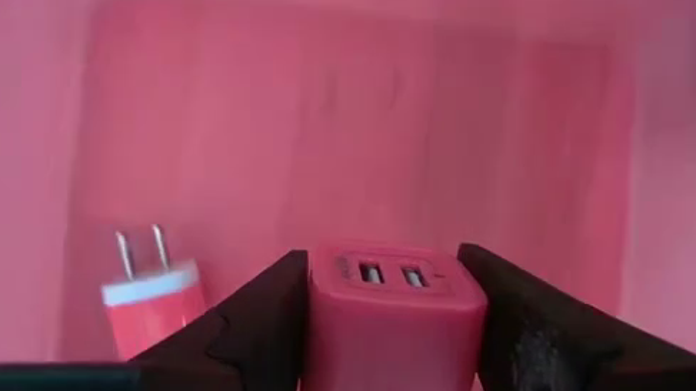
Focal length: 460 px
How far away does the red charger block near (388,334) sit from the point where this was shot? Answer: 81 mm
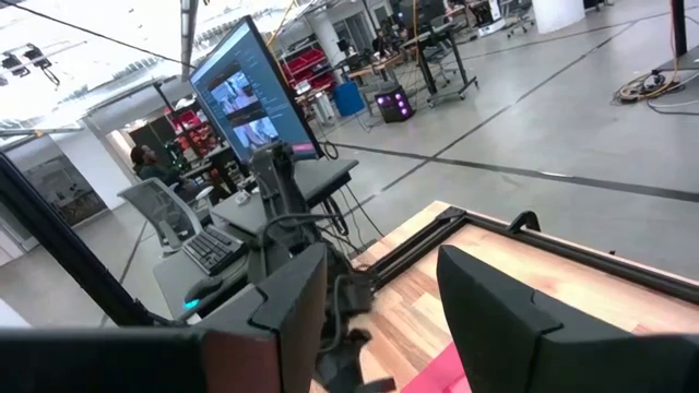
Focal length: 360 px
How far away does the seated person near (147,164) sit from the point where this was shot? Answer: 3508 mm
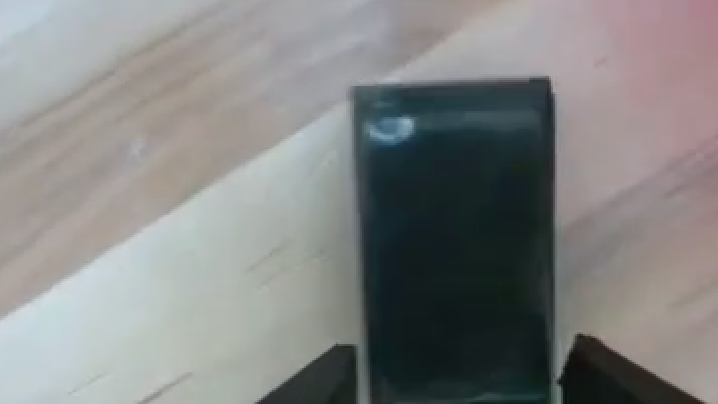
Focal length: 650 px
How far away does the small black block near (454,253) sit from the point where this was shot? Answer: 109 mm
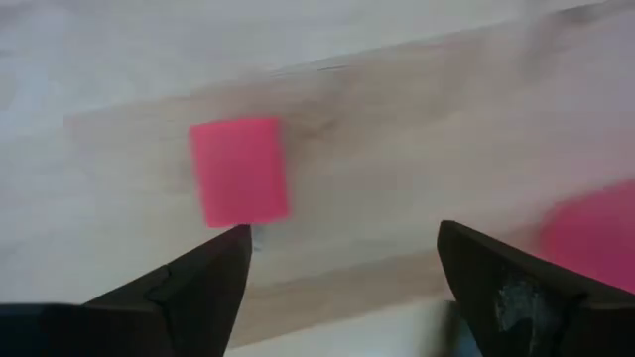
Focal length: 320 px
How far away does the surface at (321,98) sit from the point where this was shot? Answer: 139 mm
